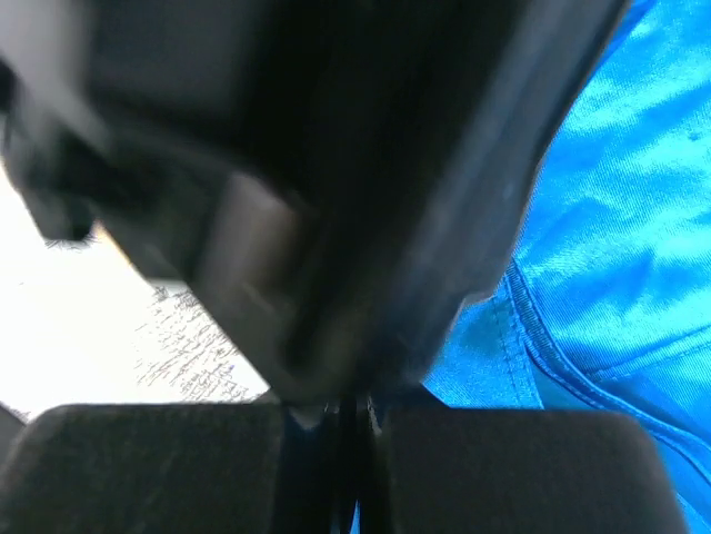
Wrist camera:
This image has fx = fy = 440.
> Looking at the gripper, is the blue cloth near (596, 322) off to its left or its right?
right
